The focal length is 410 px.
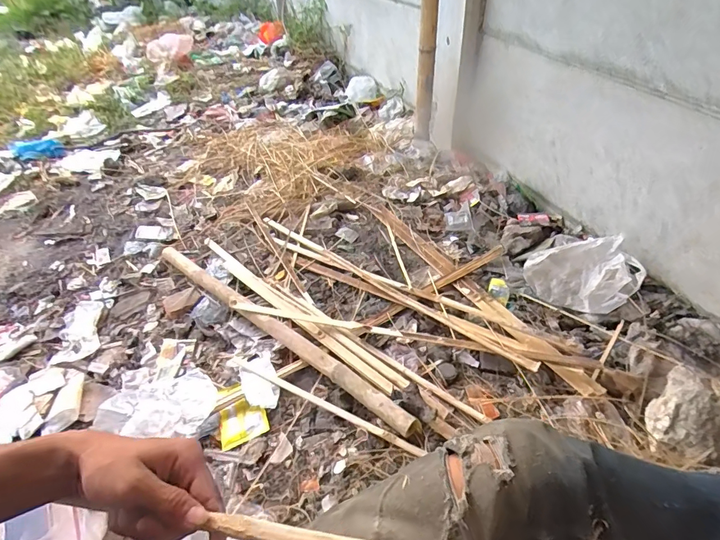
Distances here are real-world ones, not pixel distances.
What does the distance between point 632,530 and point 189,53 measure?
2.56 meters

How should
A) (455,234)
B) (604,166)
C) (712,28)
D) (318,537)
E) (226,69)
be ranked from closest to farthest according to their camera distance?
1. (318,537)
2. (712,28)
3. (604,166)
4. (455,234)
5. (226,69)

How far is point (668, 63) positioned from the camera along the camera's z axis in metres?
0.83

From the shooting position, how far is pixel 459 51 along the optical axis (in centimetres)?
141.1

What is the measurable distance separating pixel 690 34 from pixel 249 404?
3.765 ft

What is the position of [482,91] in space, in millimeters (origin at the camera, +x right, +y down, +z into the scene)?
(444, -650, 1495)

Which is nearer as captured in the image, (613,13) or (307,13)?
(613,13)

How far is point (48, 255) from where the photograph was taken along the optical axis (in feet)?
4.16

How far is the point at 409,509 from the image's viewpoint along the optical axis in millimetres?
440

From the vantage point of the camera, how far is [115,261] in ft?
4.12

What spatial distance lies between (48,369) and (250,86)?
1.60 metres

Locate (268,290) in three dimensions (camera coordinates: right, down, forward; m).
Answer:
(-0.253, 0.057, 1.135)

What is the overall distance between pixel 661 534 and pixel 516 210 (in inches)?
37.89

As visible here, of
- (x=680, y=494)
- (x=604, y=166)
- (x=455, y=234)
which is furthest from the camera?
(x=455, y=234)

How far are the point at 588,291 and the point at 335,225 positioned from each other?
0.74 metres

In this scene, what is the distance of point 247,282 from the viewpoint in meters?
1.16

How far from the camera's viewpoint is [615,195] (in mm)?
1043

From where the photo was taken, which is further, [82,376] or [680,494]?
[82,376]

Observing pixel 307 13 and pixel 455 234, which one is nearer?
pixel 455 234

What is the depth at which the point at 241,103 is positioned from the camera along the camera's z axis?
6.536ft

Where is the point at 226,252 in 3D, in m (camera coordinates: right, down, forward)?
(-0.411, -0.054, 1.268)

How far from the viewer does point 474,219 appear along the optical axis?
4.312 ft

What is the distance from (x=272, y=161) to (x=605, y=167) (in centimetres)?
107.8
